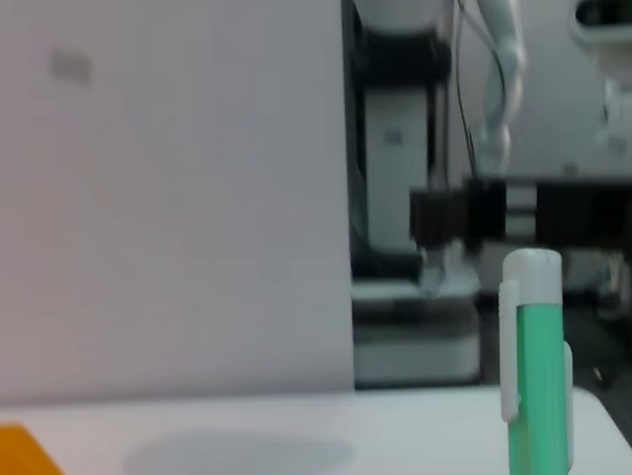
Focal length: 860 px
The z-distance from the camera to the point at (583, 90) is 277.0 cm.
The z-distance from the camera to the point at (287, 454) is 62.3 cm.
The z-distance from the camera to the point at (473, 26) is 224.5 cm.
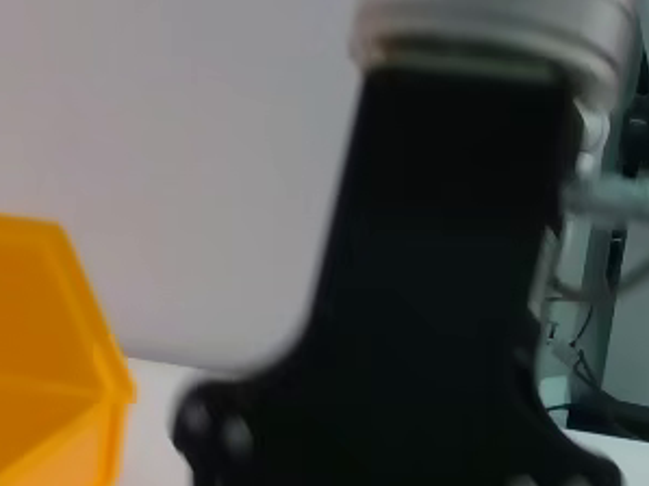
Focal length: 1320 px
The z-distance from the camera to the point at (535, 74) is 25.1 cm.
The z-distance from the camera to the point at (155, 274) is 78.8 cm.
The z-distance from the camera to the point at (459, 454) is 24.8 cm.
